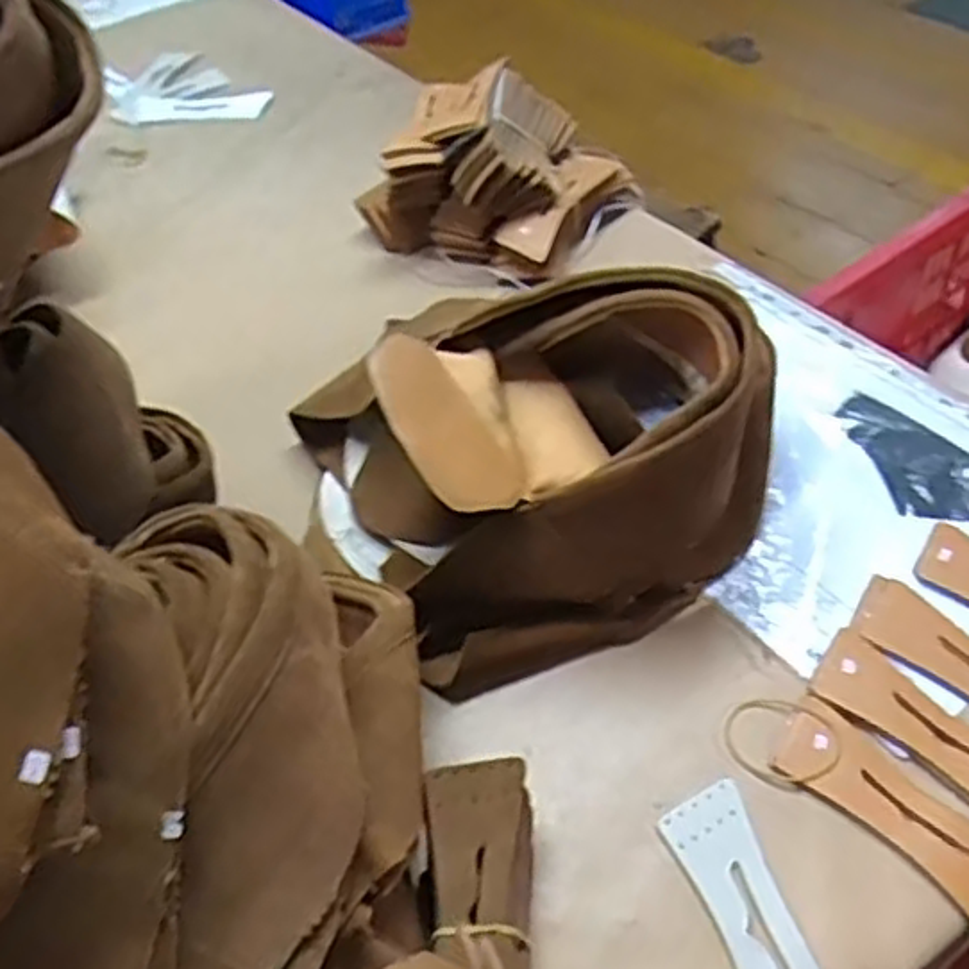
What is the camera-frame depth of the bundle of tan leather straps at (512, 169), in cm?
76.4
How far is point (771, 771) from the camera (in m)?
0.47
